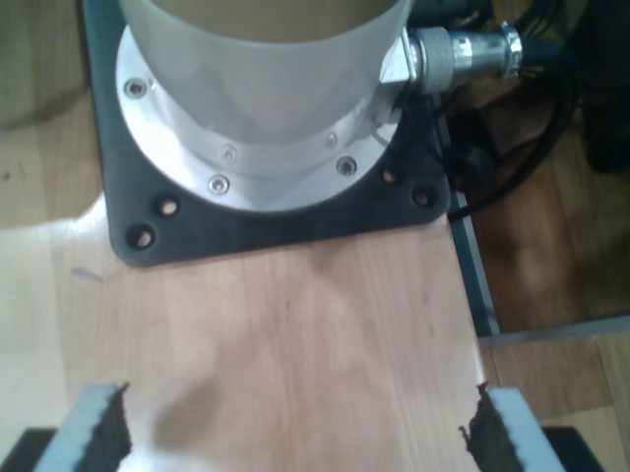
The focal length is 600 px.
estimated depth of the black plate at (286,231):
26 cm
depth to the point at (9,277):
25 cm
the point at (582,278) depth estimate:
105 cm
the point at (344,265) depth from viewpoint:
26 cm
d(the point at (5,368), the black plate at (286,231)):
13 cm
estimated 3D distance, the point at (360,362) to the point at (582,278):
90 cm
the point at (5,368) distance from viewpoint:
24 cm
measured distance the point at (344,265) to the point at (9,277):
14 cm
